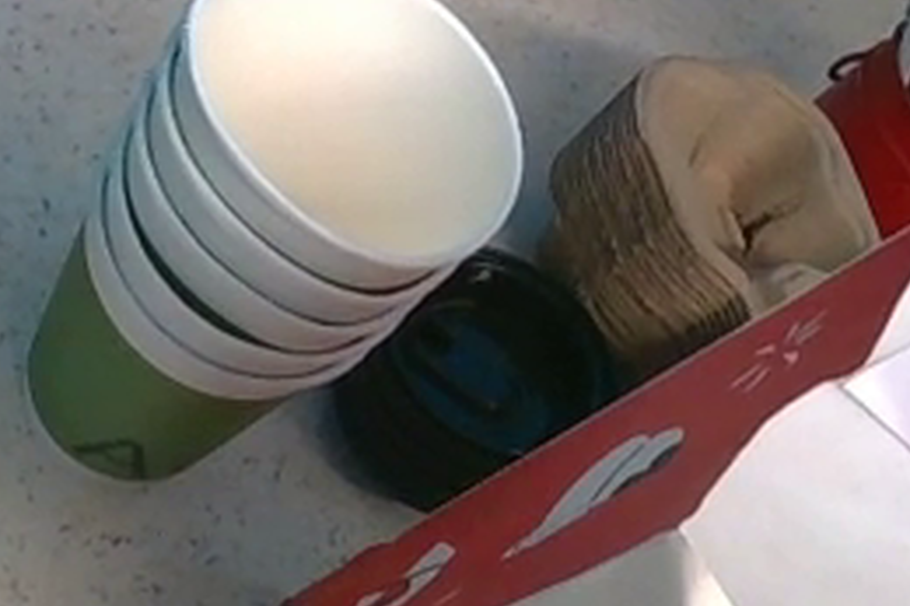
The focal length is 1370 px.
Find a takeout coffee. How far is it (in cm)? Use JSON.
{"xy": [243, 243], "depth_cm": 30.2}
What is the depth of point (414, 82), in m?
0.35
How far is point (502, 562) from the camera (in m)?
0.24
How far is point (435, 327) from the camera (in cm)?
47.4
